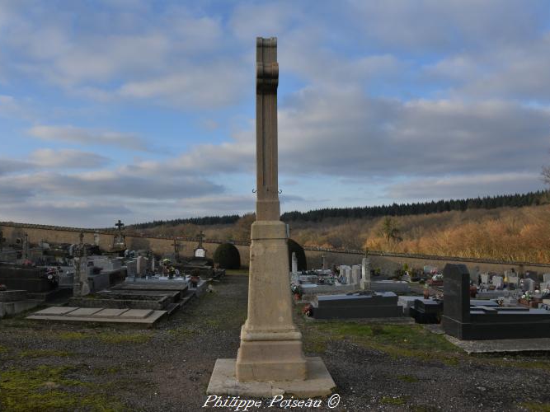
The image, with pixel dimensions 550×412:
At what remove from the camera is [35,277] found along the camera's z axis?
41.6 ft

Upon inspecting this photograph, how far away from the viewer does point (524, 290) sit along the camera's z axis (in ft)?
55.9

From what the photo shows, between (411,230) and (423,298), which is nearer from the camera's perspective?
(423,298)

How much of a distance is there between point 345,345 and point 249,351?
10.8 ft

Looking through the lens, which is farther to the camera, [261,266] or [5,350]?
[5,350]

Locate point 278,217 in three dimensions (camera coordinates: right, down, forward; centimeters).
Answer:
(4, 15, 540)

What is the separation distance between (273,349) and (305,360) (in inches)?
15.2

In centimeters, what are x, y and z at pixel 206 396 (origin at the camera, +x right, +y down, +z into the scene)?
(-72, 201, 468)

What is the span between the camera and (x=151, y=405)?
4.46m

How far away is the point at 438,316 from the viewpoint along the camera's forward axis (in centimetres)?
1111

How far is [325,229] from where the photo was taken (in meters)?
61.6

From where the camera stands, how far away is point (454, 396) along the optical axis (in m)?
5.06

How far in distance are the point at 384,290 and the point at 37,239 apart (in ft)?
97.0

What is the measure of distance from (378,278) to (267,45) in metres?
17.6

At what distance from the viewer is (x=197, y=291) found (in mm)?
16445

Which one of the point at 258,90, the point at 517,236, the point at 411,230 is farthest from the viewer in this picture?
the point at 411,230

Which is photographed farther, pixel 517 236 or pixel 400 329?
pixel 517 236

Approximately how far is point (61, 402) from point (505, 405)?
15.4 ft

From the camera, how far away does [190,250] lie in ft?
106

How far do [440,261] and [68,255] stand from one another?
2055cm

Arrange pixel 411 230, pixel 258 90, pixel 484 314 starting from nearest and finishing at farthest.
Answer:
1. pixel 258 90
2. pixel 484 314
3. pixel 411 230

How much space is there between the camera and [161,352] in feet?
23.2

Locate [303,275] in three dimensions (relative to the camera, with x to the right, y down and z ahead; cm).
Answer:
(130, 314, 2000)
